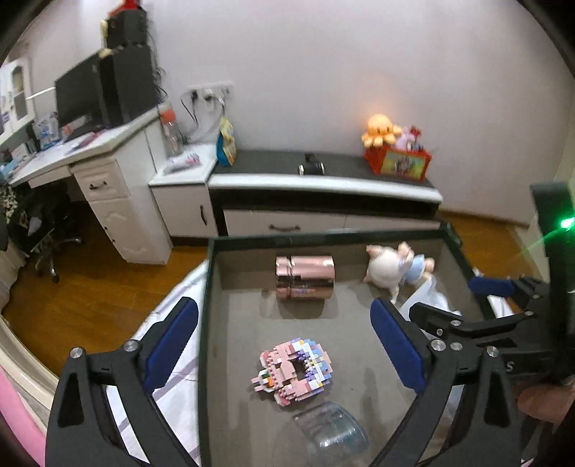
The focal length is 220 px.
Can you tell how far the surface at <320, 203> is from the camera?
A: 103.1 cm B: 51.0 cm C: 35.9 cm D: 72.5 cm
A
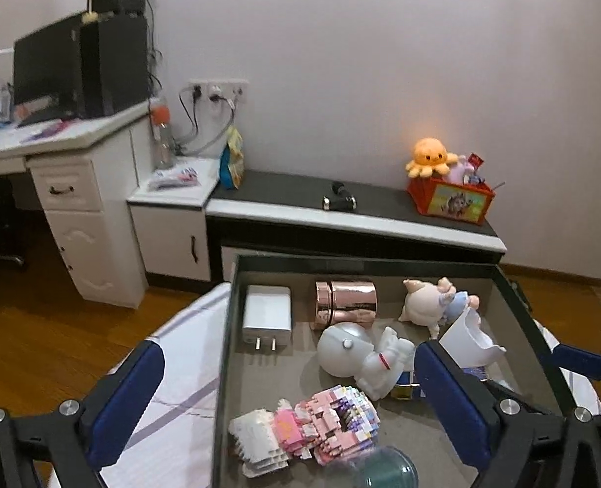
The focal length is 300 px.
Can you tell how far the surface at <382, 394> is from the camera?
A: 19.9 cm B: 42.9 cm
A
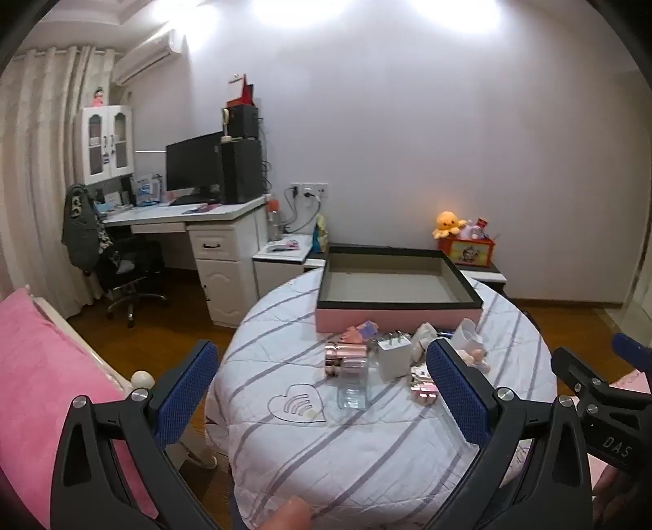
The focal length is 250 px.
Can you tell how far the surface at <333, 211> is from the camera?
A: 159.9 cm B: 73.5 cm
A
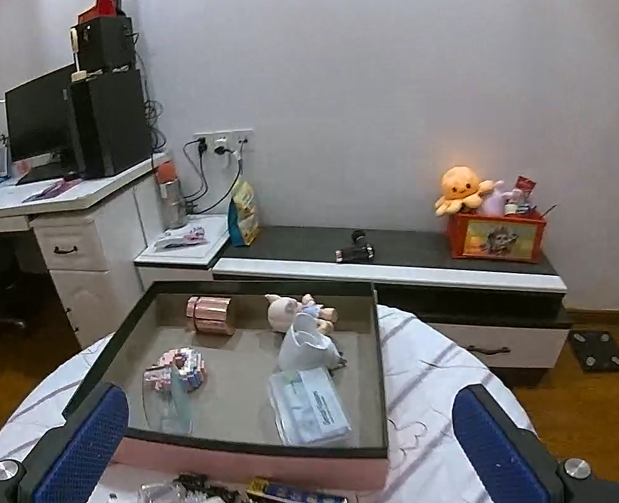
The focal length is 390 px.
Can you tell how far the surface at <507, 231> is from the camera?
A: 362.2 cm B: 118.4 cm C: 207.1 cm
B
